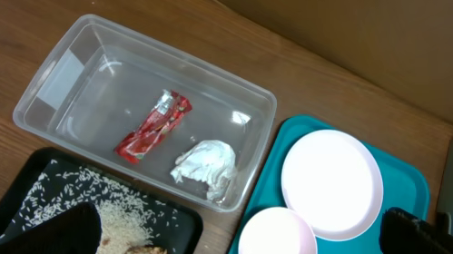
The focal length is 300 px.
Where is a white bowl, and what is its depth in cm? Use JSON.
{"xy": [332, 186], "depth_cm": 52.2}
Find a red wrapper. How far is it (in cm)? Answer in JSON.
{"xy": [172, 106], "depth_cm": 48.2}
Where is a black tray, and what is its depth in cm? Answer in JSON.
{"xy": [177, 226], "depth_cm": 46.2}
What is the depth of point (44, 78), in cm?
39.4
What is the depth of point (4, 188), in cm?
43.4
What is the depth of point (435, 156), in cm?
58.7
